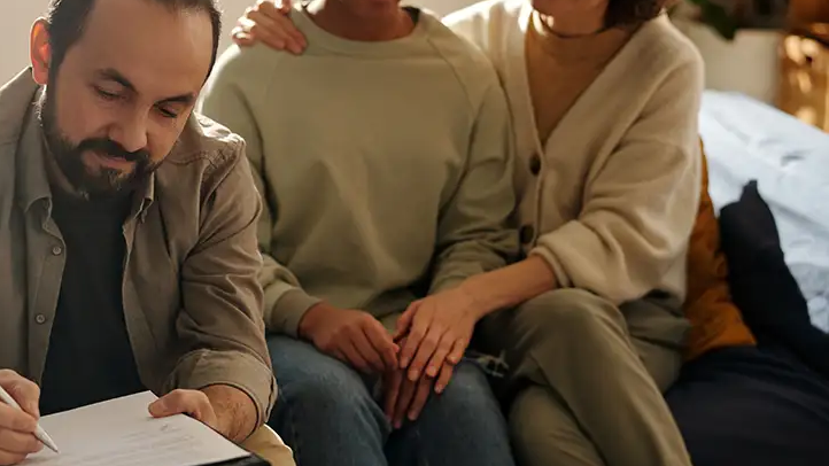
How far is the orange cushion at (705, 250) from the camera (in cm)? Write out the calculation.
Edges: (702, 144), (750, 345)
Actual size ≈ 33.7 cm
Apparent size = √((750 - 702)² + (345 - 144)²) = 207 px
Focal length ≈ 1380 px
Depth = focal length · actual size / apparent size = 1380 · 33.7 / 207 = 224.7 cm
